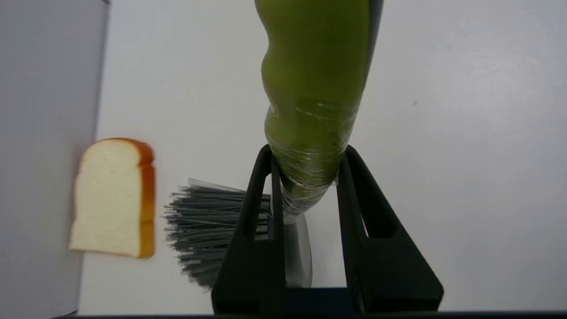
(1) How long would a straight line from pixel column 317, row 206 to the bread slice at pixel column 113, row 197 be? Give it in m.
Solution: They're about 0.253 m apart.
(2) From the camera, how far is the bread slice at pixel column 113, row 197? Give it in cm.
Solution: 35.0 cm from the camera.
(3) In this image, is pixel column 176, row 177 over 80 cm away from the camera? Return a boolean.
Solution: false
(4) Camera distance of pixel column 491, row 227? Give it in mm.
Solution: Around 231 mm.
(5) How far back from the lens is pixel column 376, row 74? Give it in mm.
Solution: It's roughly 272 mm from the lens.
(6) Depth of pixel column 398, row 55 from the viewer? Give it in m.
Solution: Looks like 0.266 m.
